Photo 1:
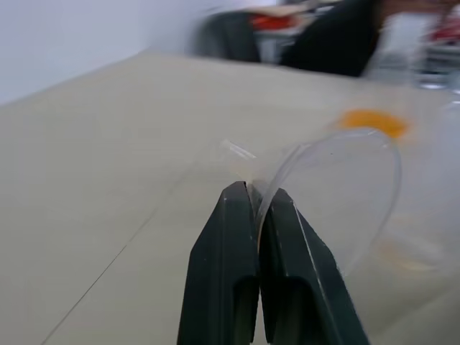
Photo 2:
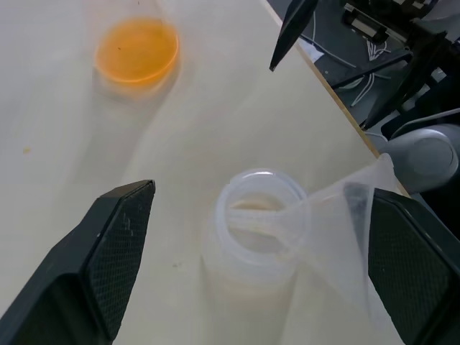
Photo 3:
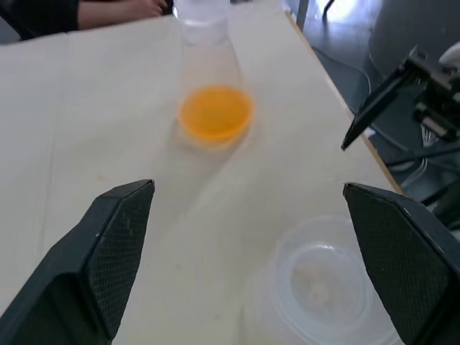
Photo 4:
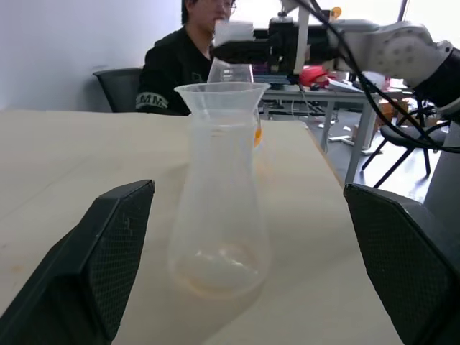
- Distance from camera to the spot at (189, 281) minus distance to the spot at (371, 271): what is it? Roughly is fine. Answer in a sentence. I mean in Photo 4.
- From the camera, the spot at (189, 281) is more distant than the spot at (371, 271) by 0.14 meters.
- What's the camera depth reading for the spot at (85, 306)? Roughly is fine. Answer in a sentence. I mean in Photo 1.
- The depth at the spot at (85, 306) is 0.21 meters.
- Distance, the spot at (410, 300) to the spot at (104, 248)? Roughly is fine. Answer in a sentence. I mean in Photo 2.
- The spot at (104, 248) lies at a distance from the spot at (410, 300) of about 0.07 meters.
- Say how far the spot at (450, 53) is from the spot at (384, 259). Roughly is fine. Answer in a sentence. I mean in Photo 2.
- The Euclidean distance from the spot at (450, 53) to the spot at (384, 259) measures 0.18 meters.
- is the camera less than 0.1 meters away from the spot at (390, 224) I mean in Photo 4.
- Yes
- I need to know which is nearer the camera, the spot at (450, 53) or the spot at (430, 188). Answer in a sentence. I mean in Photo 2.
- From the camera's viewpoint, the closer of the spot at (450, 53) and the spot at (430, 188) is the spot at (450, 53).
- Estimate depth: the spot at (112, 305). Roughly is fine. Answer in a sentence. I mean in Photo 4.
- Relative to the camera, the spot at (112, 305) sits at a depth of 0.07 meters.
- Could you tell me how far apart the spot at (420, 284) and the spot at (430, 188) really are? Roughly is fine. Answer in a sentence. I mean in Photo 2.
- The distance from the spot at (420, 284) to the spot at (430, 188) is 0.45 meters.
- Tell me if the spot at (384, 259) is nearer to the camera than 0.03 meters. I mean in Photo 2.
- No
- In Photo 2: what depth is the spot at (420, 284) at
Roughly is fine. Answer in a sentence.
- The spot at (420, 284) has a depth from the camera of 0.07 meters.
